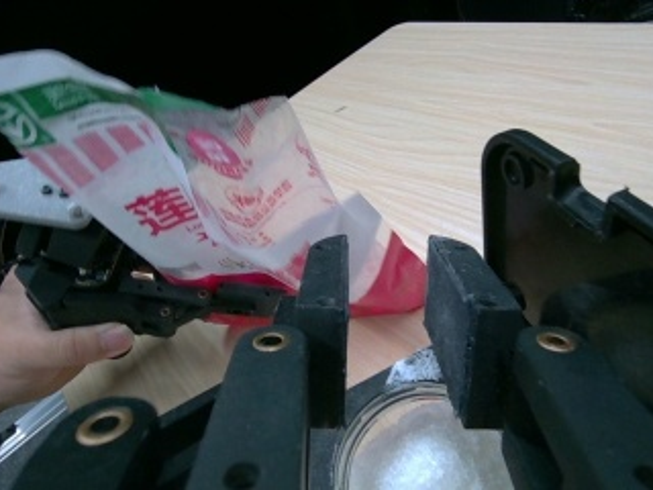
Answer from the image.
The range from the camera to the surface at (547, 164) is 0.092 m.
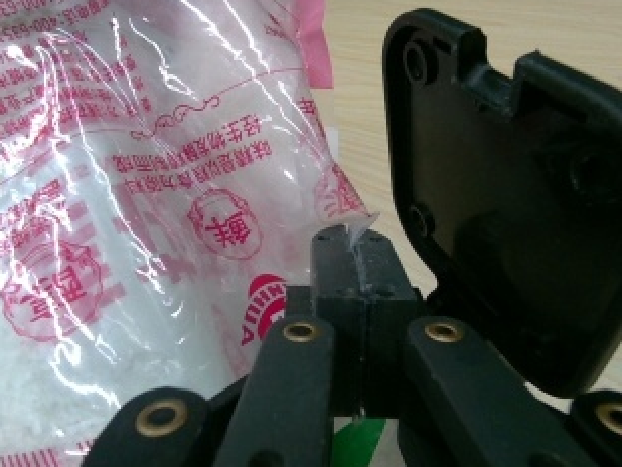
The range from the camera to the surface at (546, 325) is 0.093 m.
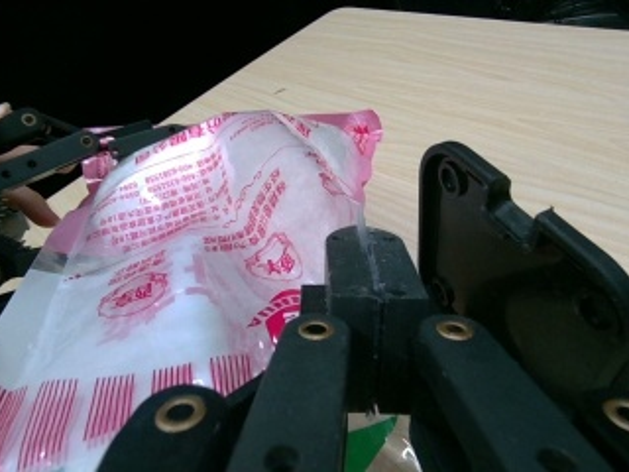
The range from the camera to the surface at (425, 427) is 0.073 m.
